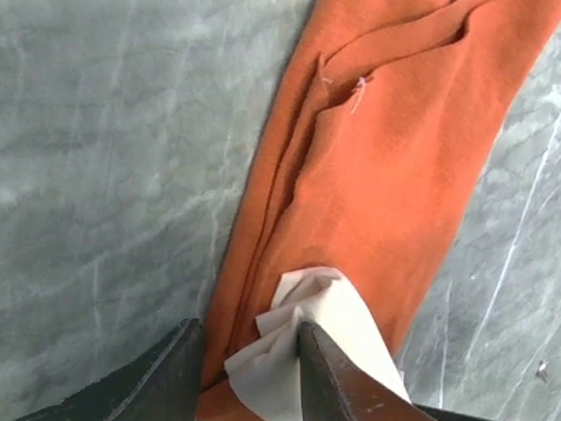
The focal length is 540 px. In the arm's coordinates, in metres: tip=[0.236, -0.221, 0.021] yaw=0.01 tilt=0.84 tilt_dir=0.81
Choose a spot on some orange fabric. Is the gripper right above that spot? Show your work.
Orange fabric: at (429, 29)
Spot straight below the gripper: (234, 324)
Offset right in the picture ≈ 0.063 m
Offset up in the picture ≈ 0.081 m
Picture right, in the arm's axes = (cos(yaw), sin(yaw)) = (cos(0.01), sin(0.01)) = (1.000, 0.010)
Picture up, in the arm's axes = (-sin(yaw), cos(yaw)) = (-0.010, 1.000)
Move = offset right × picture right + offset up × picture up = 0.063 × (1.000, 0.010) + 0.081 × (-0.010, 1.000) = (0.062, 0.082) m
New position = tip + move = (0.236, -0.221) + (0.062, 0.082) = (0.298, -0.139) m
Length of the move = √(0.062² + 0.082²) = 0.103 m
Lined up (within 0.02 m)? 0.103 ≥ 0.02, so no
